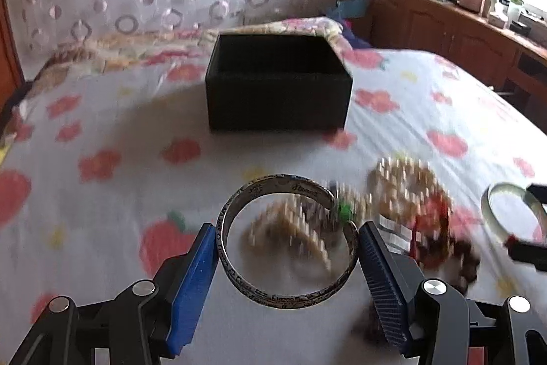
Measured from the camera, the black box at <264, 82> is 9.7 inches away.
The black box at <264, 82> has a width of 4.9 inches.
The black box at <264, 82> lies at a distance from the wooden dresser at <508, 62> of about 53.9 inches.
